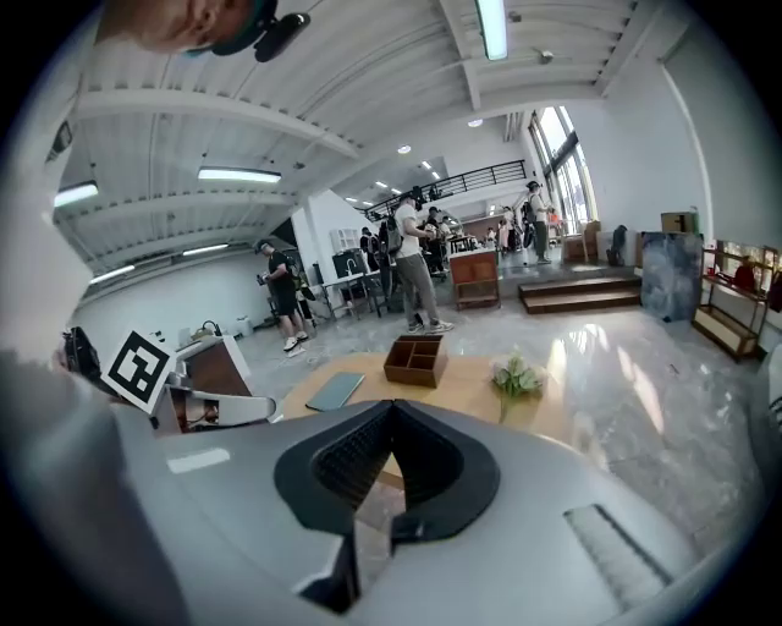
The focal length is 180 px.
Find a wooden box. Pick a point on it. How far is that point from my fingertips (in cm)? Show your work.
Where the fingertips would meet: at (383, 397), depth: about 10.7 cm
Wooden box: at (417, 360), depth: about 63.1 cm
Ahead = object depth - fingertip depth = 63.1 - 10.7 = 52.4 cm
Right of the fingertips: about 8.6 cm
Down from the fingertips: about 11.9 cm
Distance = sqrt(ahead^2 + right^2 + down^2) = sqrt(52.4^2 + 8.6^2 + 11.9^2) = 54.4 cm
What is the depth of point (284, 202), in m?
3.03
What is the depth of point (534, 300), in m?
1.87
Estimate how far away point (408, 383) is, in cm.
59.6
